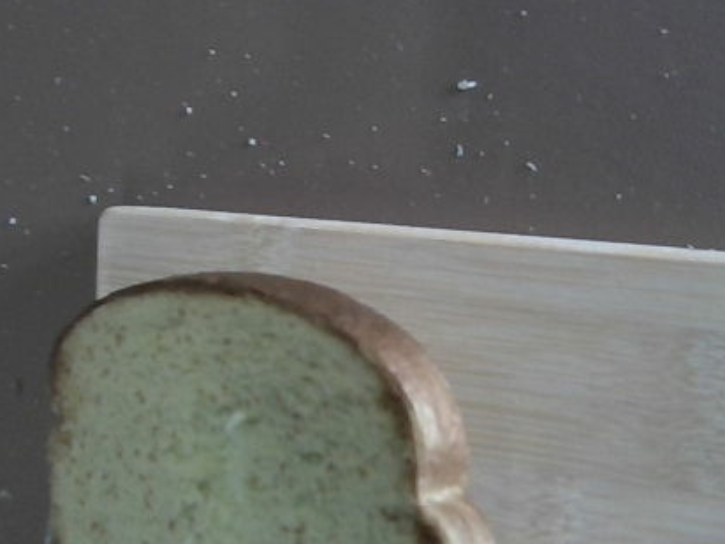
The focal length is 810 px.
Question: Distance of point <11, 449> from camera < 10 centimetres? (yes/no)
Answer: No

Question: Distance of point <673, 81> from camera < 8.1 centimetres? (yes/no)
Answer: No

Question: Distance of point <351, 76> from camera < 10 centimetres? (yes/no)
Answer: No

